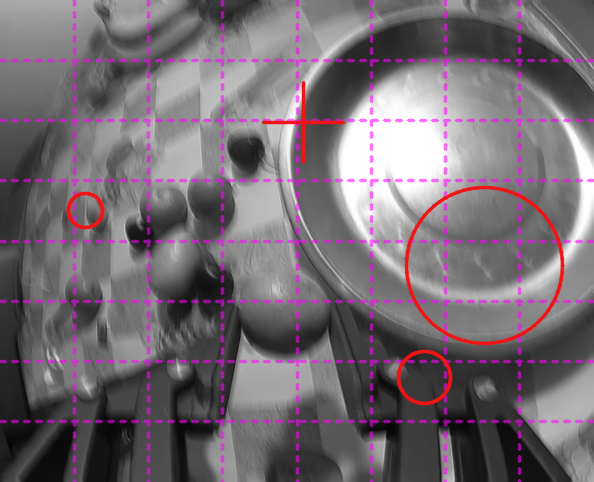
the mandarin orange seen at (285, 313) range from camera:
11 cm.
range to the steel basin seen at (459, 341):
12 cm.
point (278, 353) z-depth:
11 cm.
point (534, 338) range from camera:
11 cm.
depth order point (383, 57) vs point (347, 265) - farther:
Point (383, 57).
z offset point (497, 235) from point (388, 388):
8 cm.
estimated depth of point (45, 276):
34 cm.
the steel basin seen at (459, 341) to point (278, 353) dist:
8 cm.
